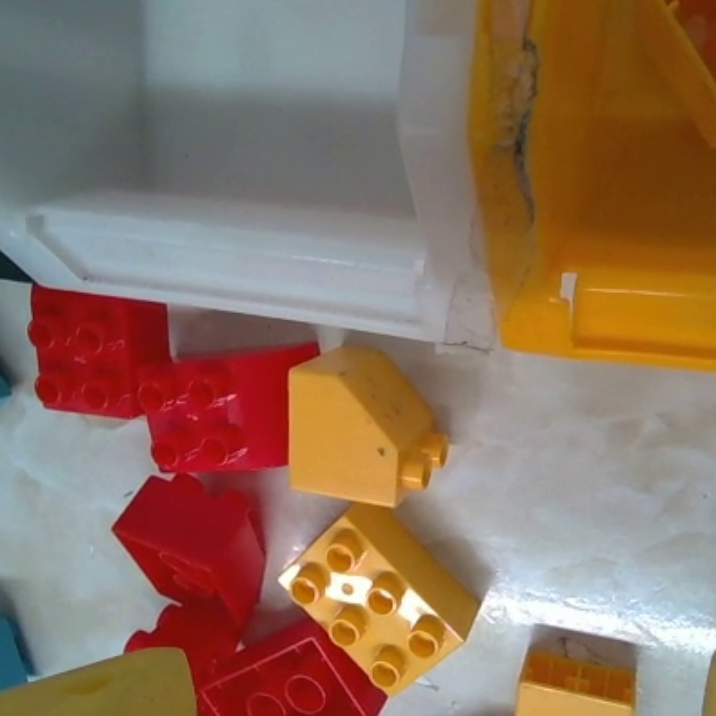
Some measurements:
Question: After rotating this photo by 360 degrees, is the yellow lego seen at (366,582) to the right or left of the smooth-faced yellow block seen at (576,706)? Return JSON.
Answer: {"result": "left"}

Question: If the arm picks up the yellow lego seen at (366,582) and sets it down on the smooth-faced yellow block seen at (576,706), is its sideways motion in the image leftward? Return JSON.
Answer: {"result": "no"}

